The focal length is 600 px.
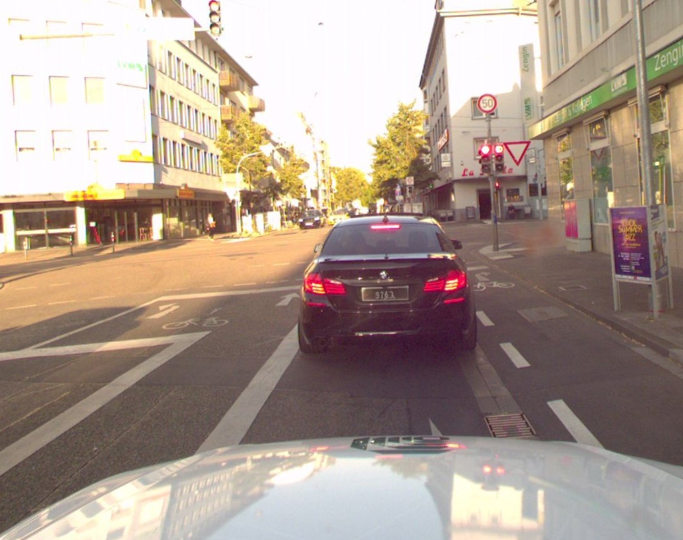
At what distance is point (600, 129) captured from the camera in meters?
14.2

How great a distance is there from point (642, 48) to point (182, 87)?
1638 inches

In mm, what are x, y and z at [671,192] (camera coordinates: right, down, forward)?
(5840, -1340, 10118)

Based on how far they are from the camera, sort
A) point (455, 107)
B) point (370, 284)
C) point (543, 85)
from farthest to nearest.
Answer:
1. point (455, 107)
2. point (543, 85)
3. point (370, 284)

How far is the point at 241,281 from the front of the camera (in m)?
13.8

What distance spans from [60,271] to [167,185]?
21.7 m

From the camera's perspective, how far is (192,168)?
46217mm

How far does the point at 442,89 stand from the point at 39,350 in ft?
156

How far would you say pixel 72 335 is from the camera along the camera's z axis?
8358mm

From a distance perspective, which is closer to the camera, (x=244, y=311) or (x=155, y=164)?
(x=244, y=311)

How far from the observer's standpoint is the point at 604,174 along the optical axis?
1416cm

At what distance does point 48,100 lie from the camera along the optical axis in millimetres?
34552

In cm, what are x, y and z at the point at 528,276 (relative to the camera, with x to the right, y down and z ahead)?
(348, 11, 1101)

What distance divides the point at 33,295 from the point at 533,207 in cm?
3856

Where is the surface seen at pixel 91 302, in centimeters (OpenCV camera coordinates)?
(-462, 55, 1186)

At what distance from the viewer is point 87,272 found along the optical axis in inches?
740

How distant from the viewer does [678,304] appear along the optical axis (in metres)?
7.19

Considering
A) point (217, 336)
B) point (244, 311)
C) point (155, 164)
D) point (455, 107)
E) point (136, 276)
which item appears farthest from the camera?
point (455, 107)

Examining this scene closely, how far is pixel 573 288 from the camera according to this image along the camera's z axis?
914cm

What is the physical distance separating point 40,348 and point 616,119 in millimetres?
11357

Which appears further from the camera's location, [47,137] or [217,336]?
[47,137]

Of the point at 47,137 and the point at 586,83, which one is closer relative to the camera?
the point at 586,83

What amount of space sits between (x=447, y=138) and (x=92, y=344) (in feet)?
142
